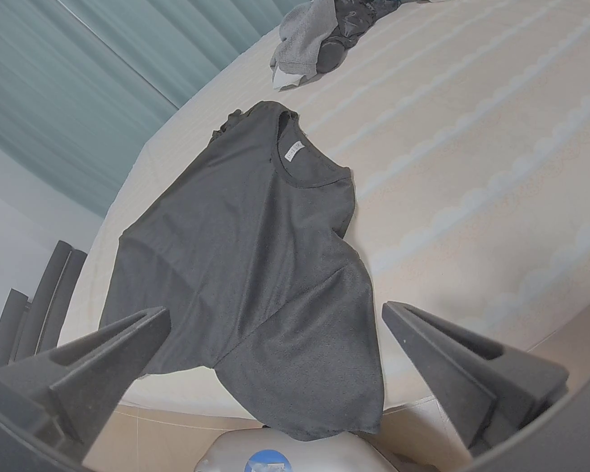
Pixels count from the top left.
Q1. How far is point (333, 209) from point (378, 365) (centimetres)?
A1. around 14.2 centimetres

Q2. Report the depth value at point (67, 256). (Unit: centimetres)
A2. around 164.8 centimetres

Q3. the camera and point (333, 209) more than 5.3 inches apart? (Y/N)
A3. Y

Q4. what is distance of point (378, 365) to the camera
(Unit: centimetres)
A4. around 16.1 centimetres

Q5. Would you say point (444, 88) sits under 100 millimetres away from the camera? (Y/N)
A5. N

